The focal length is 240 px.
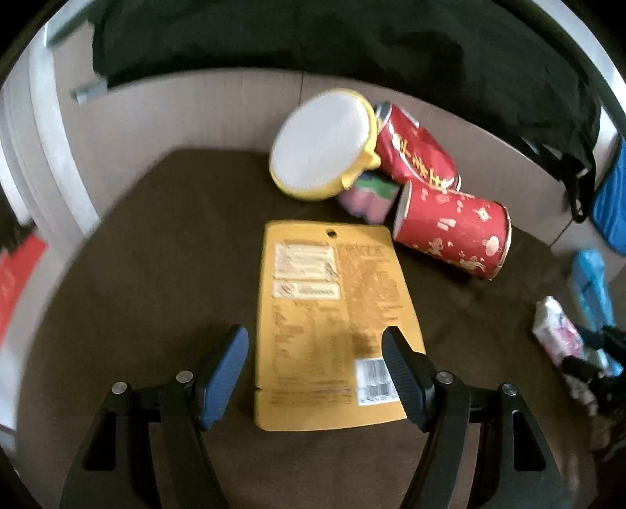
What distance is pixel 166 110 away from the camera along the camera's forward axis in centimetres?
21.9

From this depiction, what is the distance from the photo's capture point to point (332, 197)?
0.21 metres

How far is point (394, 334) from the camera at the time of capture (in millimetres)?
103

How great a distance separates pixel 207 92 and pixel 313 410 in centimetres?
31.1

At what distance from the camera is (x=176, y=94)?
202 mm

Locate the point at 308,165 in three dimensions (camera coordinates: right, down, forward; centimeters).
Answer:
(-0.5, -8.1, 18.8)

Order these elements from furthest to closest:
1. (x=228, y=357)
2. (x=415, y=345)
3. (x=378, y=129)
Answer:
(x=378, y=129), (x=415, y=345), (x=228, y=357)

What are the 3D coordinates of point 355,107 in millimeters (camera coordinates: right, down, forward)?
(31, -120, 154)

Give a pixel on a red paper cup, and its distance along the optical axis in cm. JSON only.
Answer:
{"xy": [454, 234], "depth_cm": 14.7}

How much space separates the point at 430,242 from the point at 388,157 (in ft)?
0.24

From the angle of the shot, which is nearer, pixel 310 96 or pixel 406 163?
pixel 406 163

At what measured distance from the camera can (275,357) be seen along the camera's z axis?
4.79 inches

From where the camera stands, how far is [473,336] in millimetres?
144

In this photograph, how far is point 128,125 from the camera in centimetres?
23.2

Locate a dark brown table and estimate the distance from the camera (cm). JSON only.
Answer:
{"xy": [148, 243], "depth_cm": 15.4}

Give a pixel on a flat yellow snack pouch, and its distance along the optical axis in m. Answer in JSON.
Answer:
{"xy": [333, 313], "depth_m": 0.142}

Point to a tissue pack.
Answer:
(555,333)

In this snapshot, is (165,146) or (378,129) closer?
(378,129)

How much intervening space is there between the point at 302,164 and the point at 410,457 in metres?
0.22

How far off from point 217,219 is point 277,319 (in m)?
0.10

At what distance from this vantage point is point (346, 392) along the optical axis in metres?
0.11

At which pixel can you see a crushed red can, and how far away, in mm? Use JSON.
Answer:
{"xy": [414, 153], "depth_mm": 174}

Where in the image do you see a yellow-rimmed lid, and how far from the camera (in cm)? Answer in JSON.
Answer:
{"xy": [322, 142], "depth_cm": 17.6}
